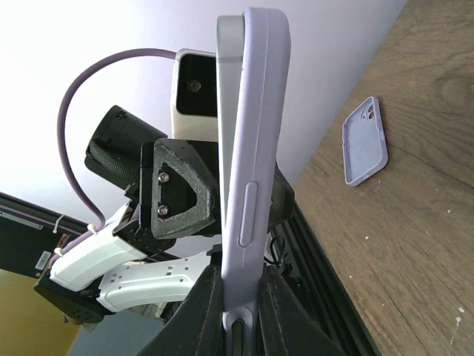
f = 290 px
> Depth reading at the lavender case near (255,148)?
About 2.8 in.
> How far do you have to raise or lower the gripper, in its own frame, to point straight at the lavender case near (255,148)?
Up: 1.9 in.
